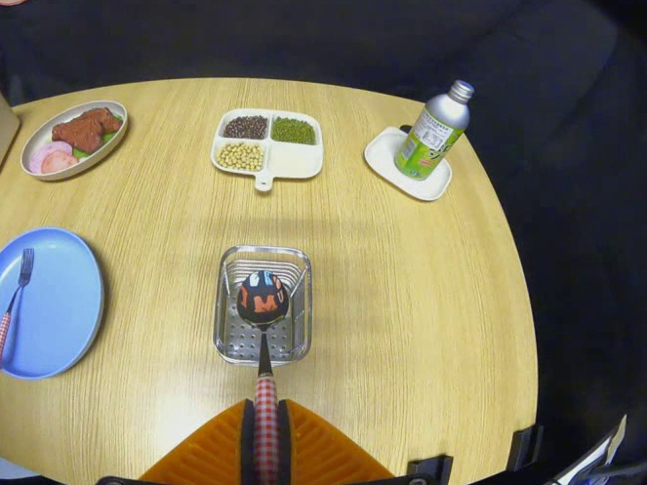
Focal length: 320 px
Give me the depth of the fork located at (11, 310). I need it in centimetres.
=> 23.2
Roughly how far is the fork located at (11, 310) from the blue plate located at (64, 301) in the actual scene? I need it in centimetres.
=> 8.2
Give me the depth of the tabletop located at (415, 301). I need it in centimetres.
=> 36.9
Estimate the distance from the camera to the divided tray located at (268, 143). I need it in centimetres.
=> 42.5
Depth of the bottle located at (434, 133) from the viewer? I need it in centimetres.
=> 35.9
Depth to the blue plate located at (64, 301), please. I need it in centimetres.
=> 27.1
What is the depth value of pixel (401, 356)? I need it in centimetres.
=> 33.1
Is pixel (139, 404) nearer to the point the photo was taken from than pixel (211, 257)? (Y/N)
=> Y
